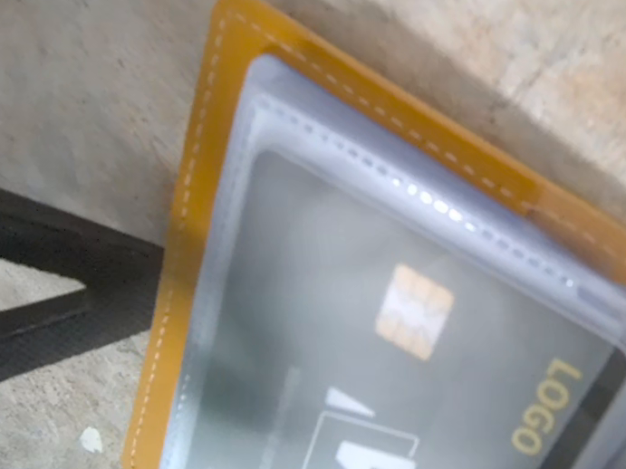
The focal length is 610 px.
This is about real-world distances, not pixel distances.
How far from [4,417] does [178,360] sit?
3.42 inches

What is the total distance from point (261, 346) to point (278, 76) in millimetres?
44

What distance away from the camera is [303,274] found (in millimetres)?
105

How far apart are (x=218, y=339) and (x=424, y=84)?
5.9 centimetres

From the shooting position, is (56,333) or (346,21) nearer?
(346,21)

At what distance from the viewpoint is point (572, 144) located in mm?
77

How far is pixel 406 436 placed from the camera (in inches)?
3.92

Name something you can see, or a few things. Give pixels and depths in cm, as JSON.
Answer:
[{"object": "black Vip credit card", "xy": [366, 409], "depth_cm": 10.3}]

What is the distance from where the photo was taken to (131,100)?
136 mm

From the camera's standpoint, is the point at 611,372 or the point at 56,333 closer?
the point at 611,372

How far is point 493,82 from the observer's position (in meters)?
0.08

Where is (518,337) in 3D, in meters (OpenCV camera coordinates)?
(0.029, 0.014, 0.083)

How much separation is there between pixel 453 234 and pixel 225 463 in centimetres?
6.9

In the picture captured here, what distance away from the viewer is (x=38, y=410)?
0.19 metres

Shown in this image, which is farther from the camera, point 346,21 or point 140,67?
point 140,67

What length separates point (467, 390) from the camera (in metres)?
0.09

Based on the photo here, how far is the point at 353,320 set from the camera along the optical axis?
0.10m

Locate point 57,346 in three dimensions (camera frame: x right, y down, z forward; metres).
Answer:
(-0.049, 0.021, 0.147)
